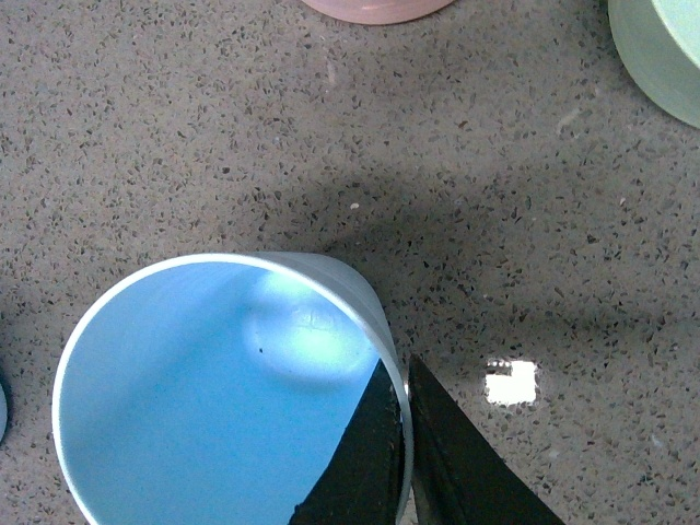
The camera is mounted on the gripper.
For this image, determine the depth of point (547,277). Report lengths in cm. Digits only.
15.6
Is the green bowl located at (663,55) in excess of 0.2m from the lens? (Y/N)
N
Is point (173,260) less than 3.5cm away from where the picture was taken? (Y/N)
N
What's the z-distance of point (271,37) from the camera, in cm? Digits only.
17.0
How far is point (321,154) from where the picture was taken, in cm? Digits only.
16.8
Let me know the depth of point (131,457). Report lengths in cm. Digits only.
10.3
